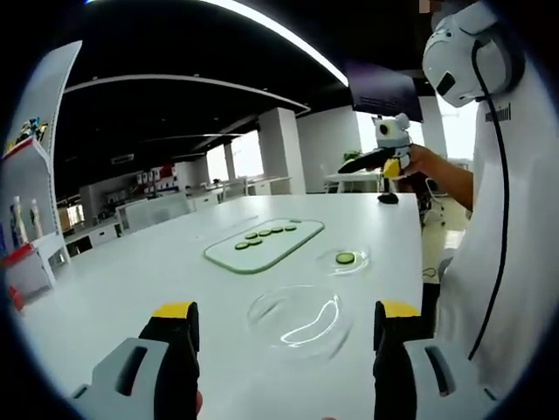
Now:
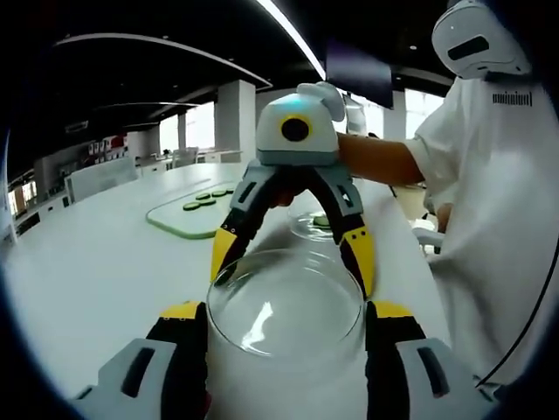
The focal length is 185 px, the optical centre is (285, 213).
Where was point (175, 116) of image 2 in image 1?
[221, 146]
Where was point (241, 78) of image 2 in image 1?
[279, 105]
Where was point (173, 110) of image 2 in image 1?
[218, 141]
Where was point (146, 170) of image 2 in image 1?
[198, 201]
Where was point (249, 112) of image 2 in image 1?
[292, 137]
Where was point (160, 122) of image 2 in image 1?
[206, 153]
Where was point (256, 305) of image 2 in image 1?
[280, 321]
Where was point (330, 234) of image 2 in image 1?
[351, 271]
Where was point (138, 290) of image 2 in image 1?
[202, 309]
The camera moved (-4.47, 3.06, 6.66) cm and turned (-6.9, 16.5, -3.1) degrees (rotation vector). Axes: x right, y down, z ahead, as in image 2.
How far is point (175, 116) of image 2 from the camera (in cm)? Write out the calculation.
Match in image 1: (221, 146)
Lens distortion: too large to triangulate
Depth by eye ≈ 490.4 cm
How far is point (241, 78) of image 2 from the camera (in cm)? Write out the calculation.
Match in image 1: (279, 105)
Lens distortion: too large to triangulate
Depth by eye ≈ 360.9 cm
